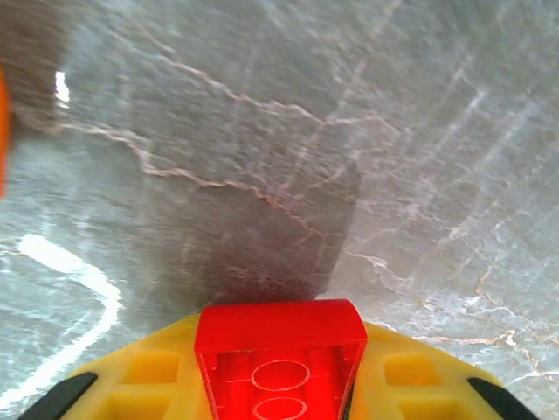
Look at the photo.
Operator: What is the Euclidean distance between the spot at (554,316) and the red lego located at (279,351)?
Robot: 116 mm
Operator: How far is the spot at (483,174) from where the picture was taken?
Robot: 79 mm
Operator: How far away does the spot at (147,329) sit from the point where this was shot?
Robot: 92 mm
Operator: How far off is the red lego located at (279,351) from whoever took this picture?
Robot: 69 mm
